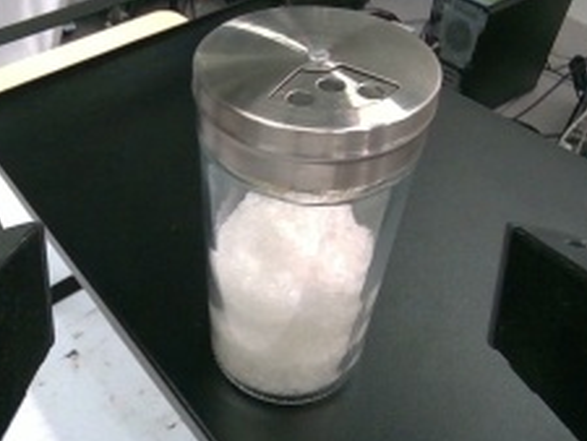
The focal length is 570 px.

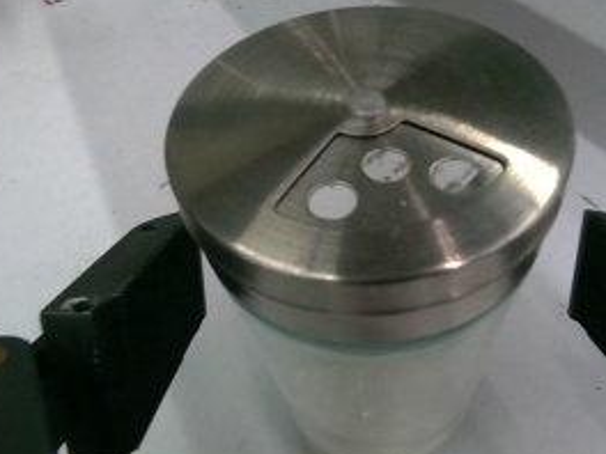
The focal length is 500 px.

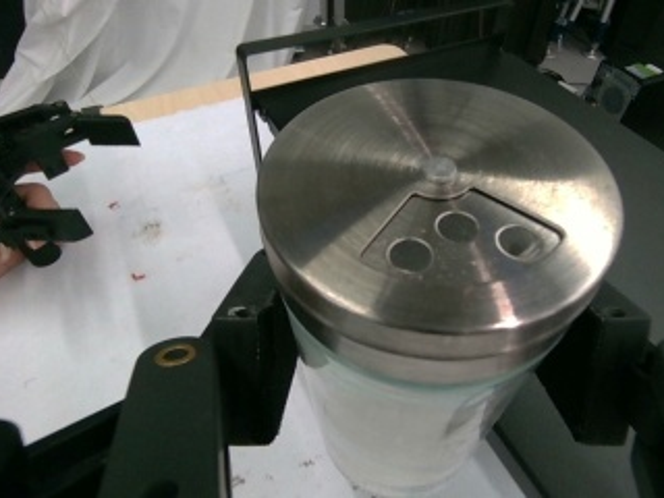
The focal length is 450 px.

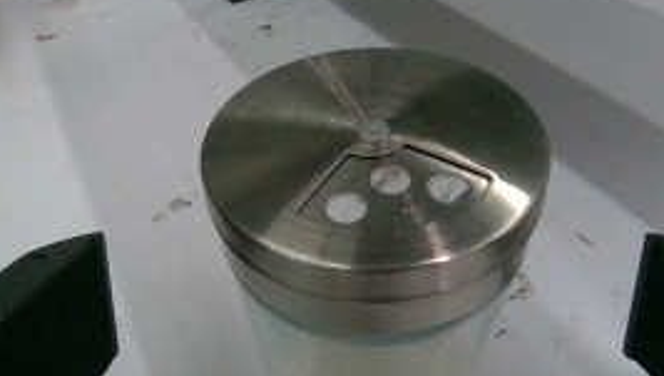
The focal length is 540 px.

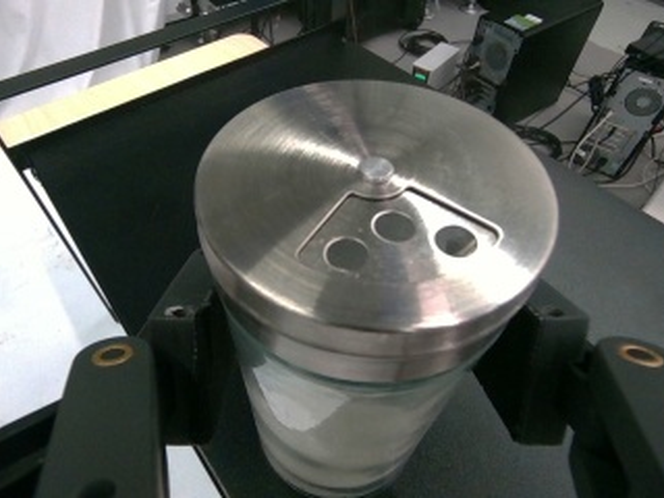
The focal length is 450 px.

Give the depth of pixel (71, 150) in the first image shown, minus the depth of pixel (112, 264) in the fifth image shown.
7.3 centimeters

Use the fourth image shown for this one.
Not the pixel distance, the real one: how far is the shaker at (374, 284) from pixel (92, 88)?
around 26.5 centimeters

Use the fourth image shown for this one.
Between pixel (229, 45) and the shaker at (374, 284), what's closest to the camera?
the shaker at (374, 284)

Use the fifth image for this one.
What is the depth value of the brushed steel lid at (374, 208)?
around 4.9 centimeters

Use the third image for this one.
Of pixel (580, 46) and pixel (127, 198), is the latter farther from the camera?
no

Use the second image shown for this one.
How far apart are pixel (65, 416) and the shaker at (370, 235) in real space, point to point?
around 4.6 centimeters

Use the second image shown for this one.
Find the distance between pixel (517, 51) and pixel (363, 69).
around 1.9 centimeters

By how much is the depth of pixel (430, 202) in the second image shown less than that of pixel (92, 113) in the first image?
21.7 centimeters

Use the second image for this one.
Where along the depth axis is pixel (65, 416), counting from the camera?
around 6.6 centimeters

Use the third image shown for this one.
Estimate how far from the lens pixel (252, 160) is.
around 48.8 centimeters

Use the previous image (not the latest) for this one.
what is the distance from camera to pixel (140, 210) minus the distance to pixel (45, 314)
around 14.3 centimeters

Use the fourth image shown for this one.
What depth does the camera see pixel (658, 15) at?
around 30.1 centimeters

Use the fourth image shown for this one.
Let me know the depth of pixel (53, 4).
around 36.8 centimeters

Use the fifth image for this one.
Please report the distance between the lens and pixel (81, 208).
around 19.3 centimeters

